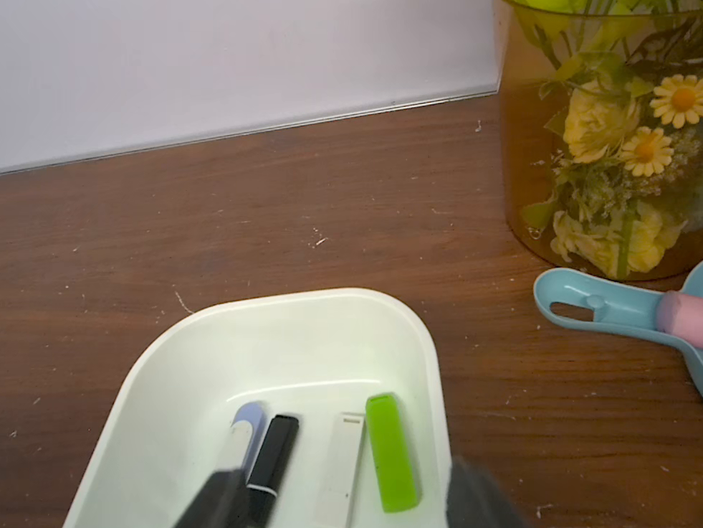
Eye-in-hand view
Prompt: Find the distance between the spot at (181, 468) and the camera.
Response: 27.9 cm.

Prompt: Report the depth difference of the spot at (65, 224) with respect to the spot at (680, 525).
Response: 30.5 cm.

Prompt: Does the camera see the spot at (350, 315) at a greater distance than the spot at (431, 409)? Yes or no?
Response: Yes.

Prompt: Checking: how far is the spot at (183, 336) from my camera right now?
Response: 27.7 cm.

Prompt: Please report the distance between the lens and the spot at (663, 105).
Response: 24.4 cm.

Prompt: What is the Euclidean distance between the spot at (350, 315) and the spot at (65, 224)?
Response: 42.6 cm.

